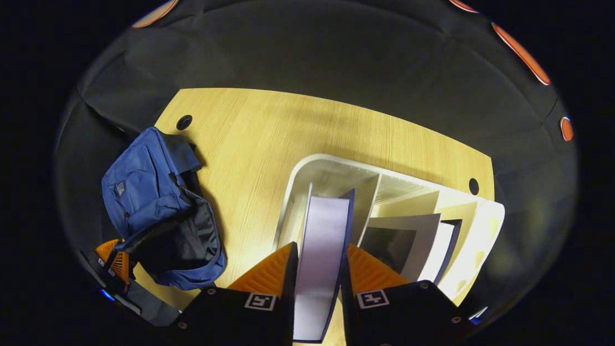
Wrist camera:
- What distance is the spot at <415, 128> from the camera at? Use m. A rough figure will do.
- 0.38 m, roughly.
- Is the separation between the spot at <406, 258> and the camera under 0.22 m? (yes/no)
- yes
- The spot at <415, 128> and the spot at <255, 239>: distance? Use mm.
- Approximately 478 mm.
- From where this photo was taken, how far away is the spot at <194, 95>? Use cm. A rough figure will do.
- It's roughly 39 cm from the lens.
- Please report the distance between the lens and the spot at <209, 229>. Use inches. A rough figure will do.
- 11 in or so.
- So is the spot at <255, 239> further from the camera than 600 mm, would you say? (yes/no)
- no
